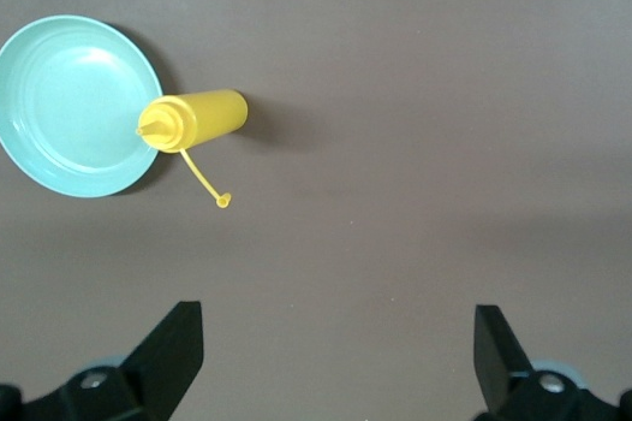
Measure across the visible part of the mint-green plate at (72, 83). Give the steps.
Actual size ~ 19.9 cm
Edge pixels: (66, 194), (81, 17)
Size in pixels = sqrt((81 - 66)**2 + (194 - 17)**2) = 178 px
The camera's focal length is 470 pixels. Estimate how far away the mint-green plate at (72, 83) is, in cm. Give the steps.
Depth = focal length * actual size / size in pixels = 470 * 19.9 / 178 = 52.5 cm
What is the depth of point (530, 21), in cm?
48.6
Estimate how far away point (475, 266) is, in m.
0.54
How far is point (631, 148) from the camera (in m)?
0.51
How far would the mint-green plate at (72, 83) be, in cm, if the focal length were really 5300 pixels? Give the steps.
Depth = focal length * actual size / size in pixels = 5300 * 19.9 / 178 = 592.5 cm
